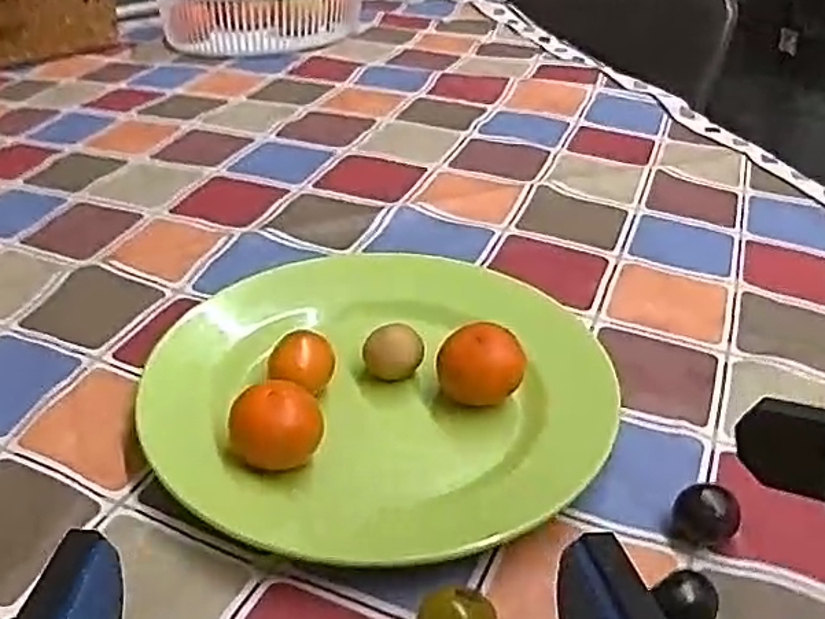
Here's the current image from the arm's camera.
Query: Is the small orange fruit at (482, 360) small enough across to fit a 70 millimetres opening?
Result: yes
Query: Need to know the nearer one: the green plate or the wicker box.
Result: The nearer to the camera, of the green plate and the wicker box, is the green plate.
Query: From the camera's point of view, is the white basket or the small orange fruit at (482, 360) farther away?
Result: Comparing the small orange fruit at (482, 360) with the white basket, the object at greater depth is the white basket.
